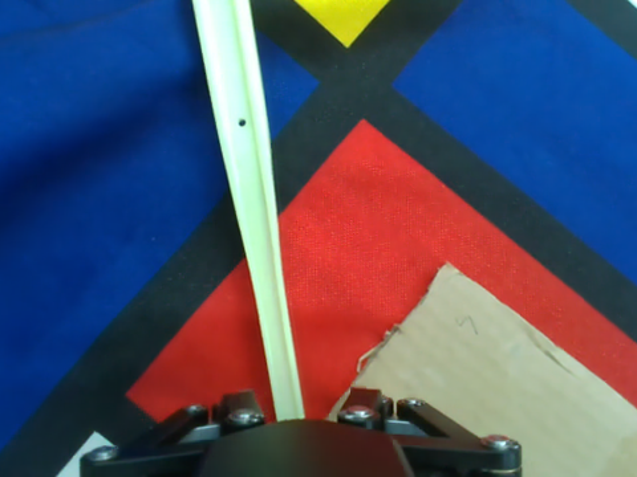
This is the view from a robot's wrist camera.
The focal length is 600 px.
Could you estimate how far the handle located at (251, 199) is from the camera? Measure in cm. about 27.1 centimetres
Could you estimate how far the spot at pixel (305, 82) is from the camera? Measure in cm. about 28.4 centimetres
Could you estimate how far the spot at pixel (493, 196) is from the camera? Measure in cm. about 28.0 centimetres
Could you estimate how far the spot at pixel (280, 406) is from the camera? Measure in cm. about 26.9 centimetres
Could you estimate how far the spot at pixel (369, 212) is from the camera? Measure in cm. about 28.0 centimetres
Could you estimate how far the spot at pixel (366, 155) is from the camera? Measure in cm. about 28.2 centimetres
